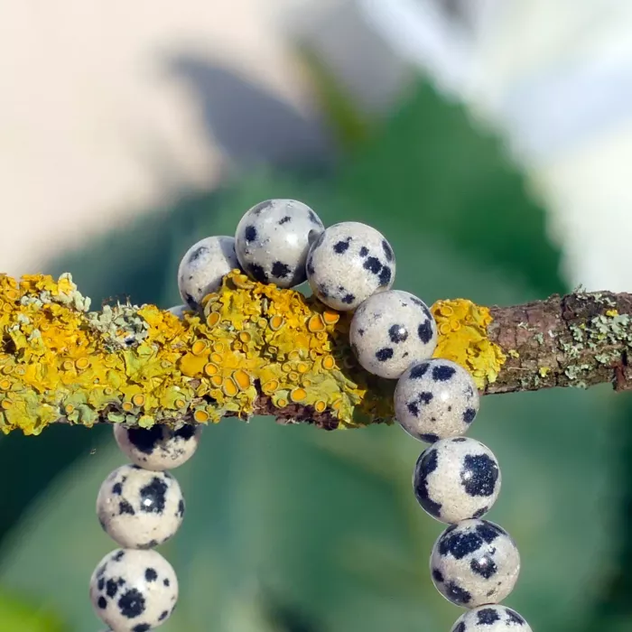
Find the depth of the round white bead at (457, 479). Answer in millimetres. Leave out the unit.
97
How far away does the dalmatian jasper bead at (349, 264) sit from the point where this was shot in millimetres? Leave out the unit.
98
distance the dalmatian jasper bead at (349, 264) and the round white bead at (457, 479)
Answer in millimetres. Leave out the unit.
21
Please report the distance between the lens and the strand of beads at (141, 528). Answer in millimetres. Leave out the unit.
112
